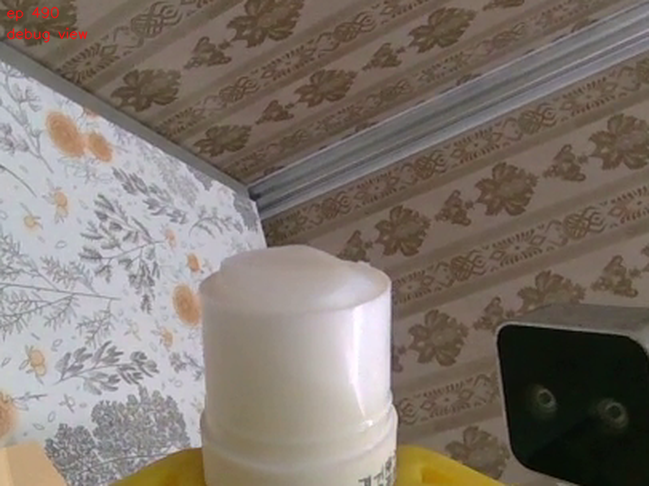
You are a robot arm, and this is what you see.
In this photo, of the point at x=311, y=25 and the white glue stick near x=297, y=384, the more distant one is the point at x=311, y=25.
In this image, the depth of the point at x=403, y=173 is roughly 32.0 inches.
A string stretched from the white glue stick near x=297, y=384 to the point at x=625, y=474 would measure 4.5 inches.
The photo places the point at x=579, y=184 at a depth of 28.7 inches.
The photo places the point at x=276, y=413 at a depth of 2.7 inches.
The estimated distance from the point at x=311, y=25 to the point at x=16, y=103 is 10.9 inches.
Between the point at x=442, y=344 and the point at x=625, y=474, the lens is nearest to the point at x=625, y=474.
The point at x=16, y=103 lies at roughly 17.8 inches from the camera.
